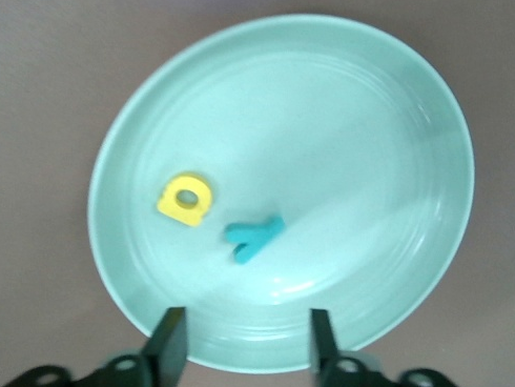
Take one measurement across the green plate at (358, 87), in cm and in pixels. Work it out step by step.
Physical size ≈ 19.3 cm
Edge pixels: (95, 259), (466, 128)
Size in the image = √((466 - 95)² + (259 - 128)²) = 393 px
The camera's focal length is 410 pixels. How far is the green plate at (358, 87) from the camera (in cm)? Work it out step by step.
Distance from the camera = focal length × physical size / size in the image = 410 × 19.3 / 393 = 20.1 cm
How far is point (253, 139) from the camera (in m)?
0.206
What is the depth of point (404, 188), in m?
0.231
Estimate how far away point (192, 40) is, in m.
0.189
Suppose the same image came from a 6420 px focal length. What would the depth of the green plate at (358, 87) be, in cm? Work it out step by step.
Distance from the camera = focal length × physical size / size in the image = 6420 × 19.3 / 393 = 315.3 cm
